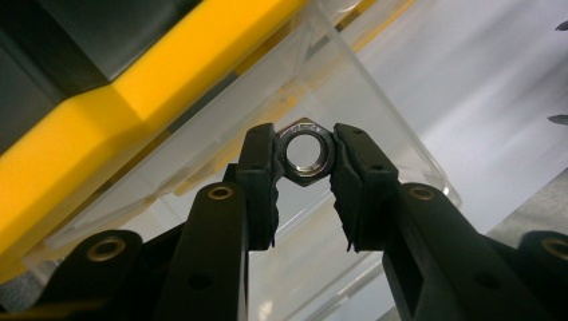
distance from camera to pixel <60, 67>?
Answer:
Approximately 7.0 cm
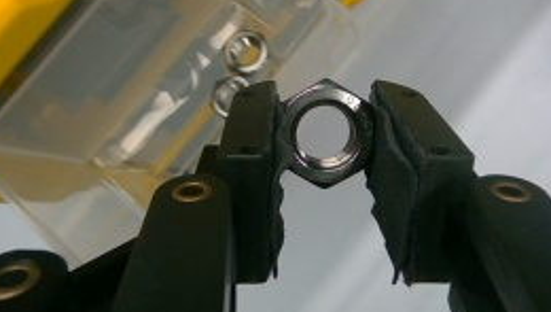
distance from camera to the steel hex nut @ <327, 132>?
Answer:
Approximately 43.2 cm
